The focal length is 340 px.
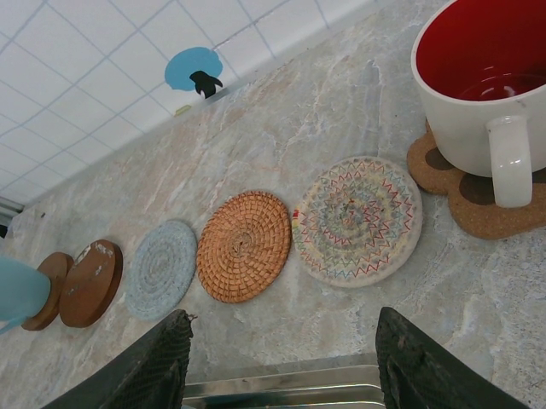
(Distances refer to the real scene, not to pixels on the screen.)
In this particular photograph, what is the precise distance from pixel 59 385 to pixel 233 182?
305mm

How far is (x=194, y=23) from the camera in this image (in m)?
0.407

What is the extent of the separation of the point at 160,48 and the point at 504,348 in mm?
469

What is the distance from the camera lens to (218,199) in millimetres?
360

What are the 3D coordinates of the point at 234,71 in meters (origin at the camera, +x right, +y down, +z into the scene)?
(-0.059, -0.188, 0.468)

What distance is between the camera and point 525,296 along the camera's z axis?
7.27 inches

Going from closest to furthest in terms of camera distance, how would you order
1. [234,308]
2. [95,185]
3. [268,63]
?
[234,308], [268,63], [95,185]

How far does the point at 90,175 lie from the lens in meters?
0.569

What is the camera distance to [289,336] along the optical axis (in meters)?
0.250

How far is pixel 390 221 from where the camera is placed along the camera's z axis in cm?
23.8

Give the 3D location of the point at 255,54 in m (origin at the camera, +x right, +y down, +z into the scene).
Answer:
(-0.028, -0.202, 0.445)

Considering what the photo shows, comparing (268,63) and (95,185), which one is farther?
(95,185)

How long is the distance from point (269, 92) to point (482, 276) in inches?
11.53

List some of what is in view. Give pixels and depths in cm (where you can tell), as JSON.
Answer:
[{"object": "cork coaster", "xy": [486, 209], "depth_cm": 20.8}, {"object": "small brown coaster", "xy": [55, 280], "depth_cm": 45.8}, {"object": "red-lined mug", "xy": [482, 95]}]

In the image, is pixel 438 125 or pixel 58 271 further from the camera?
pixel 58 271

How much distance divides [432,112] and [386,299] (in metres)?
0.122

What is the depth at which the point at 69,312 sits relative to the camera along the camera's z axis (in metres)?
0.406

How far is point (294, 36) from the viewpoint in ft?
1.394
